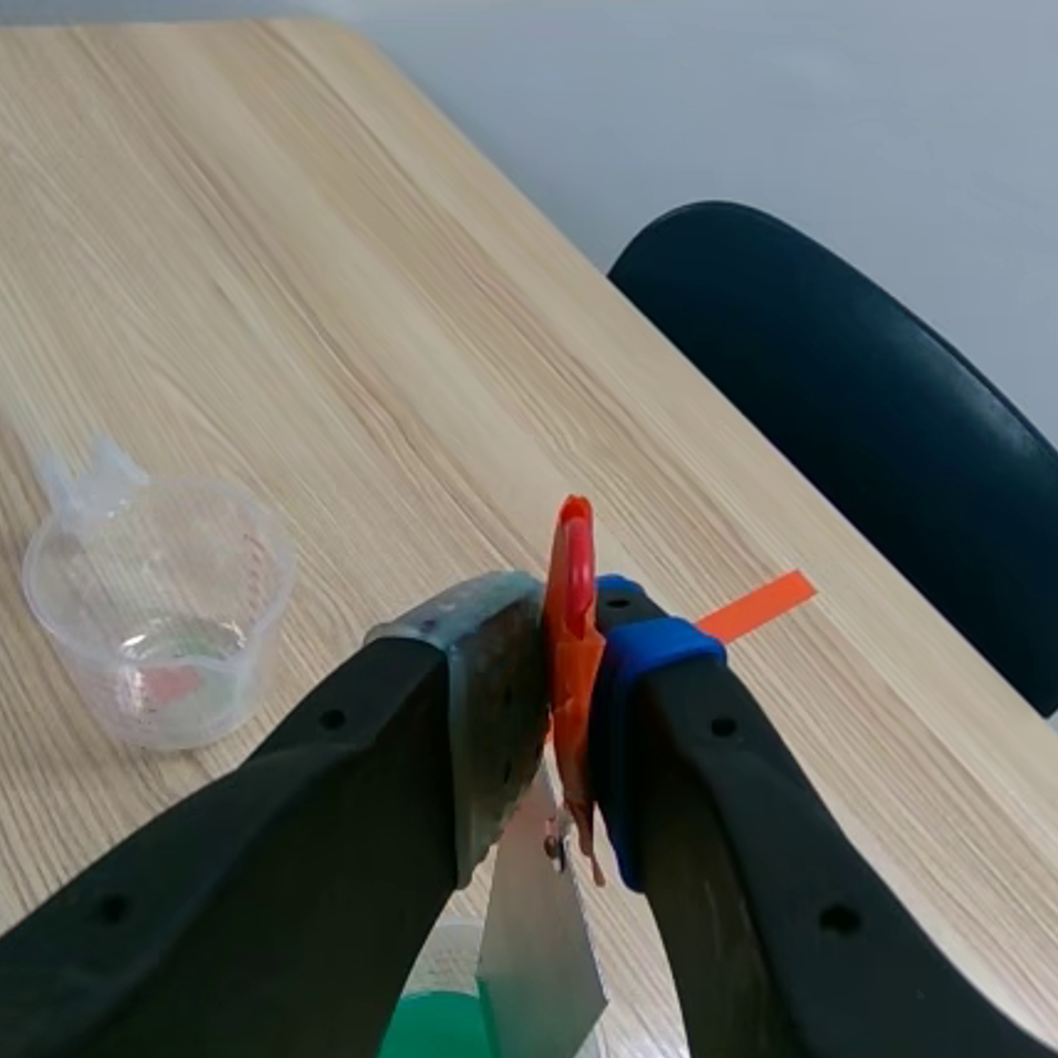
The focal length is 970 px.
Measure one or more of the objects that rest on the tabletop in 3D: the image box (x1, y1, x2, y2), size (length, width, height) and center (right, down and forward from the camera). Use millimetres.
1. clear plastic measuring cup: [22, 438, 294, 749]; [178, 92, 83]; [-159, 9, 439] mm

